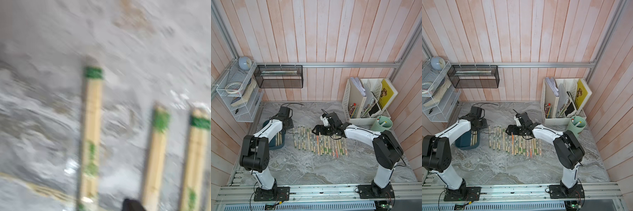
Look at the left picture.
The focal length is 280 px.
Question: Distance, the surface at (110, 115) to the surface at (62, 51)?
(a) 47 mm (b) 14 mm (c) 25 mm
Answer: a

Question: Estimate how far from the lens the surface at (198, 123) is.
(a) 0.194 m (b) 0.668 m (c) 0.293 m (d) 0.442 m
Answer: a

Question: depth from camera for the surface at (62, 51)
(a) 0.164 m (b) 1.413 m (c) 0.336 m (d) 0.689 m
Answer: a

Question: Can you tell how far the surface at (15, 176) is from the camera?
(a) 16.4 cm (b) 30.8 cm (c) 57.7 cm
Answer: a

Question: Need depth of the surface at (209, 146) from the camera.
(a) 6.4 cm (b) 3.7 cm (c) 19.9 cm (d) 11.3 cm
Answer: c

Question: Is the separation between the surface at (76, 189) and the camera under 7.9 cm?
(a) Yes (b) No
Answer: b

